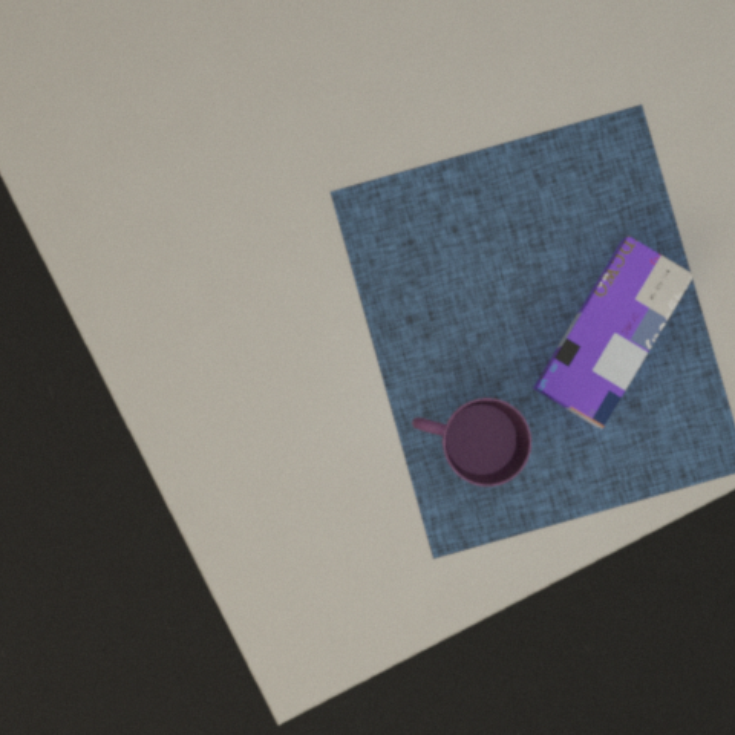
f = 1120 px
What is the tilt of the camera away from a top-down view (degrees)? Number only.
3
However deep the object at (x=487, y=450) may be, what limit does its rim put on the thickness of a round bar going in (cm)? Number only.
6.9
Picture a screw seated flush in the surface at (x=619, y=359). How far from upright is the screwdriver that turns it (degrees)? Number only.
0
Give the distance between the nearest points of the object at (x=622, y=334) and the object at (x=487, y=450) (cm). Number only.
2.9
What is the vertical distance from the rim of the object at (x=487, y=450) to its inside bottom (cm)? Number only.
6.9
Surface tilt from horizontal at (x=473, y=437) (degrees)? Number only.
0
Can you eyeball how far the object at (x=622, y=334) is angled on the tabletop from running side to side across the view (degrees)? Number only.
59
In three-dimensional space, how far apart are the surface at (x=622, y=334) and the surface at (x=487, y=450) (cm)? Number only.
15.4
